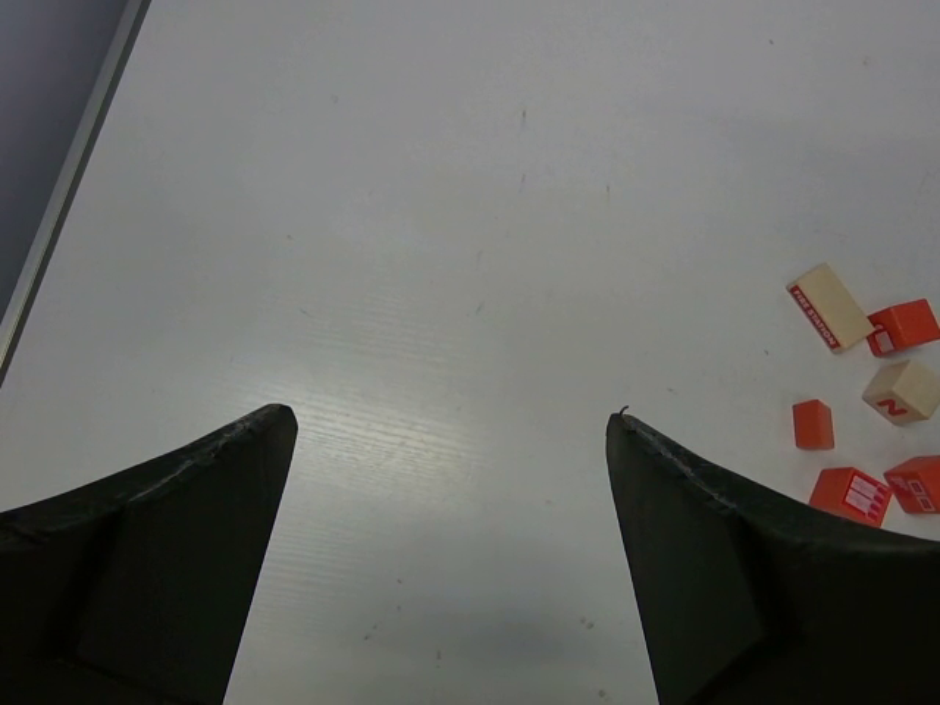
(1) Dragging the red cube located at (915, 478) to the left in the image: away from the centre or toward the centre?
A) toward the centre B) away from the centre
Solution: A) toward the centre
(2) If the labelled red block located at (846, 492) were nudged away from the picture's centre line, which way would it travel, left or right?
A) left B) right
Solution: B) right
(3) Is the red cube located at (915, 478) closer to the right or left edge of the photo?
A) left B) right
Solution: B) right
